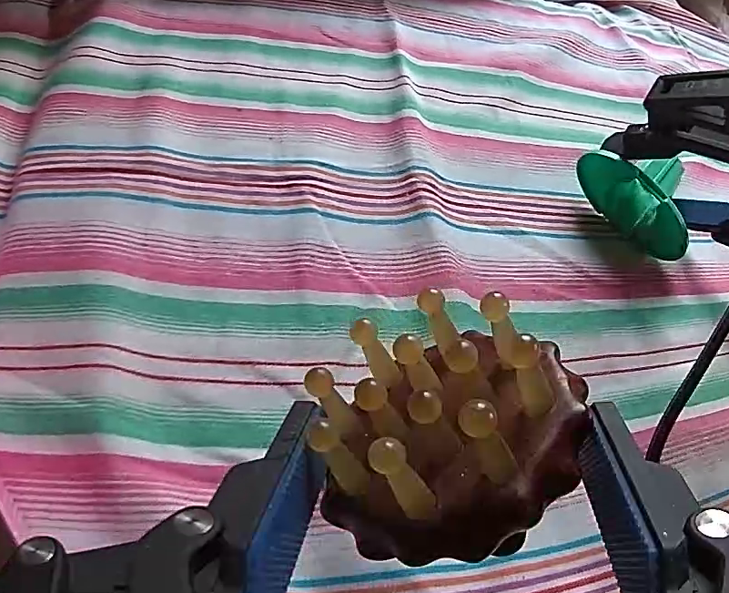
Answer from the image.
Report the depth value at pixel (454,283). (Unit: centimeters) Roughly 23.3 centimeters.
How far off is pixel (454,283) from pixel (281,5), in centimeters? It's about 23.5 centimeters.
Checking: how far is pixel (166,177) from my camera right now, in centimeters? 23.3 centimeters.
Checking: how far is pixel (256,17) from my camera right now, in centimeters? The depth is 31.9 centimeters.
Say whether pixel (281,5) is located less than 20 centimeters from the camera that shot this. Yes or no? No.
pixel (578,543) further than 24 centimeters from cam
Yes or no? No.
